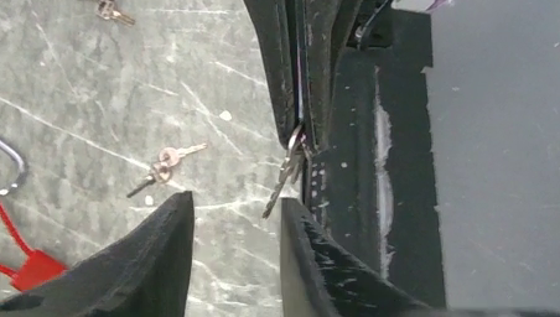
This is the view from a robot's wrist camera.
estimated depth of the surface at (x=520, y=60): 0.568 m
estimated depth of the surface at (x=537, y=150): 0.532 m
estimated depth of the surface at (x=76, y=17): 0.521 m
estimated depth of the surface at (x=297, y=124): 0.164 m
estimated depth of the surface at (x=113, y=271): 0.090 m
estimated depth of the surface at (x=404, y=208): 0.491 m
